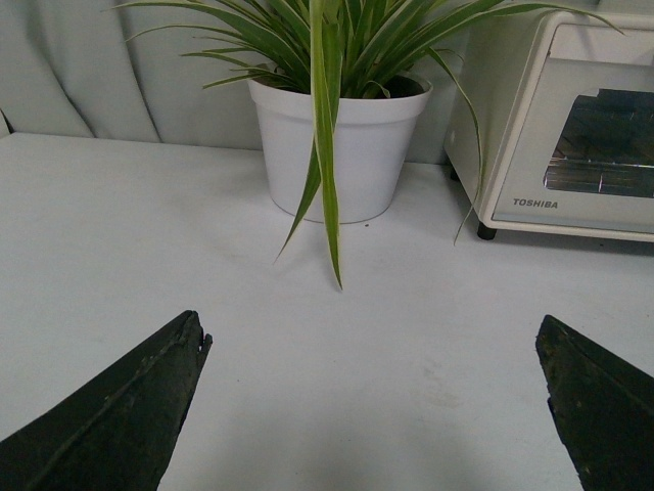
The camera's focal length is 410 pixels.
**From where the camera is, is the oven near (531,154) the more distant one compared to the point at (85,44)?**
No

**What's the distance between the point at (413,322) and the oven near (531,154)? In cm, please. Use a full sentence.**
The straight-line distance between the point at (413,322) and the oven near (531,154) is 17.5 centimetres.

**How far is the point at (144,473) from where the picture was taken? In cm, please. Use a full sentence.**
From where the picture was taken, the point at (144,473) is about 7.6 centimetres away.

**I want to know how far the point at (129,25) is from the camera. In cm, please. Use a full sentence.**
Measured from the camera, the point at (129,25) is 47.5 centimetres away.

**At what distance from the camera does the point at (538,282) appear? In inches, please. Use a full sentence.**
The point at (538,282) has a depth from the camera of 14.2 inches.

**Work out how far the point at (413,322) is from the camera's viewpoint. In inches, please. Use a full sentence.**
Relative to the camera, the point at (413,322) sits at a depth of 12.1 inches.

